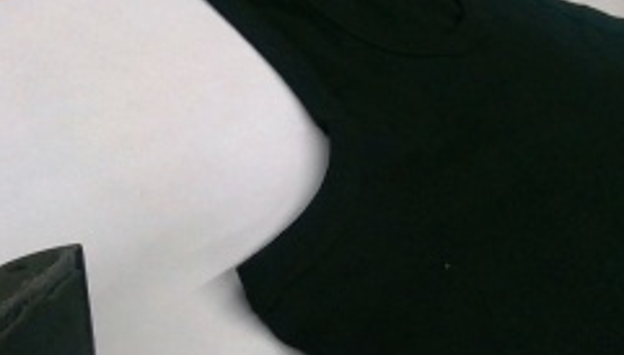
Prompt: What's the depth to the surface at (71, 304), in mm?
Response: 83 mm

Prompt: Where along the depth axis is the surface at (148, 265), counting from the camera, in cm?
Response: 19.3 cm

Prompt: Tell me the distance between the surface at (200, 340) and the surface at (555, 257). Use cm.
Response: 15.0 cm

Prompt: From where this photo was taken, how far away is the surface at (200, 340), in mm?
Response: 179 mm

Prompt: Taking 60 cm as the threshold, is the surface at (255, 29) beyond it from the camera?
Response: no

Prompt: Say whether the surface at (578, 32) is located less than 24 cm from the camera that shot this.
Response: no

